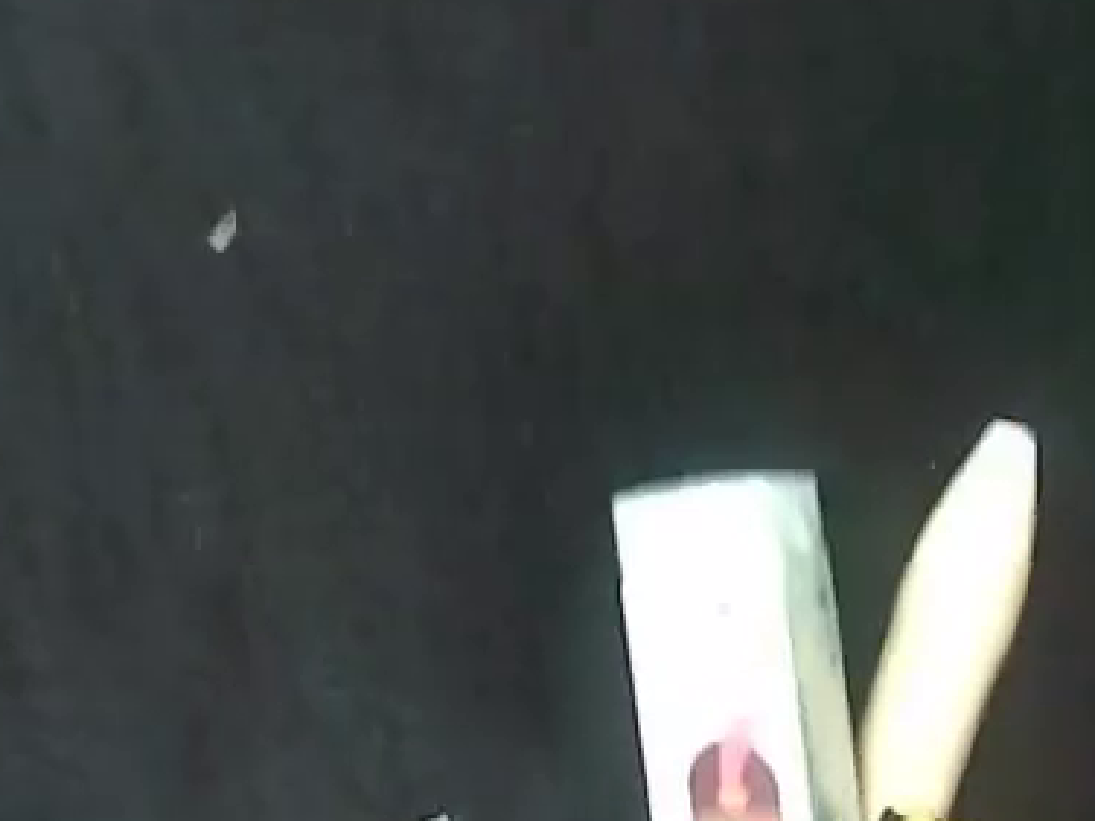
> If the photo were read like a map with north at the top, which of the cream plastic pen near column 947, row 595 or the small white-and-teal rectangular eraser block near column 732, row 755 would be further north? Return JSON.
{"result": "the cream plastic pen"}
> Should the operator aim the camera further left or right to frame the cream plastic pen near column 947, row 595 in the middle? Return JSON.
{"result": "right"}
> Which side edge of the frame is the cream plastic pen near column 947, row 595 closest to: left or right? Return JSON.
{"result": "right"}
